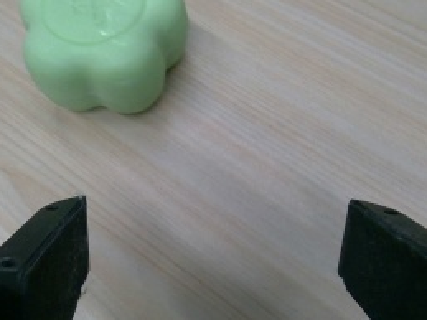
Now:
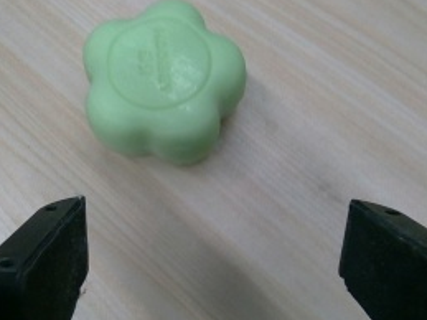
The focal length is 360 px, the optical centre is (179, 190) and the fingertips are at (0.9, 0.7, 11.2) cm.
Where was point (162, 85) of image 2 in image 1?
[96, 21]
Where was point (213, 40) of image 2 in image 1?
out of view
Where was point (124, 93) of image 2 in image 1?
[59, 33]
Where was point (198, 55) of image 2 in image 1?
out of view
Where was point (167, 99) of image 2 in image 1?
[102, 34]
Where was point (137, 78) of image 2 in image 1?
[71, 17]
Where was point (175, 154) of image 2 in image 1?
[119, 93]
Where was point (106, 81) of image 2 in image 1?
[41, 25]
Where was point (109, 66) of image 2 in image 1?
[43, 8]
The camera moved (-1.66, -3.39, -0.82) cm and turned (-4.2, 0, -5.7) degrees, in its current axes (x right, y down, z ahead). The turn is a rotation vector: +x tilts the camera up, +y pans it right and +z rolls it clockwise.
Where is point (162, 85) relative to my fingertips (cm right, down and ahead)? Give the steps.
In image 1: (96, 21)
Lens distortion: small
With the camera's turn undone = (96, 21) rotated by (4.2, 0, 5.7) degrees = (112, -20)
Parallax in y = -20 − 85 = -105 px
Pixels from centre = -20 − 190 = -210 px
Depth = (focal length × move down − pixels from centre × move ahead) / parallax = (360 × (-3.39) − (-210) × (-0.82)) / (-105) = (-1220.4 − 172.2) / (-105) = -1392.6 / (-105) = 13.3 cm
Right of the camera = (x − centre x) × depth / focal length = (162 − 179) × 13.3 / 360 = -0.6 cm
Down from the camera = (y − centre y) × depth / focal length = (85 − 190) × 13.3 / 360 = -3.9 cm
From the fingertips = (right, down, depth) − fingertips = (-0.6, -3.9, 13.3) − (0.9, 0.7, 11.2) = (-1.5, -4.6, 2.1) cm
Between the fingers? no
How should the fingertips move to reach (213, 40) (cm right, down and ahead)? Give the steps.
In image 1: out of view, so can't triangulate
Depth ≈ 13.8 cm
Right of the camera = (x − centre x) × depth / focal length = (213 − 179) × 13.8 / 360 = 1.3 cm
Down from the camera = (y − centre y) × depth / focal length = (40 − 190) × 13.8 / 360 = -5.8 cm
From the fingertips = (right, down, depth) − fingertips = (1.3, -5.8, 13.8) − (0.9, 0.7, 11.2) = (0.4, -6.5, 2.6) cm
Between the fingers? no
